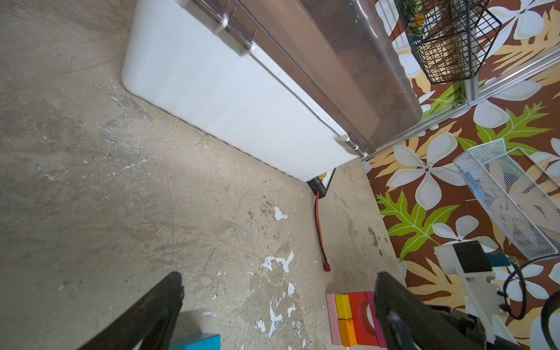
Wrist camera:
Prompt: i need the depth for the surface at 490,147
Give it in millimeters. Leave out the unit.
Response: 554

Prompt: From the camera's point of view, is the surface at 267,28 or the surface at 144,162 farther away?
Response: surface at 144,162

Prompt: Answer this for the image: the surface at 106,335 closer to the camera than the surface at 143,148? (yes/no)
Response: Yes

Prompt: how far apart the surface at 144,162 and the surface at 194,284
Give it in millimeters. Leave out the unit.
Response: 121

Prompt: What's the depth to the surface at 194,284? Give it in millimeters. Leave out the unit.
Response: 185

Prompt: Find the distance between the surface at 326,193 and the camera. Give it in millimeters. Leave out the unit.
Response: 419

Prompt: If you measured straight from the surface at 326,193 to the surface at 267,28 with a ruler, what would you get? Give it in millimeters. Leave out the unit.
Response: 318

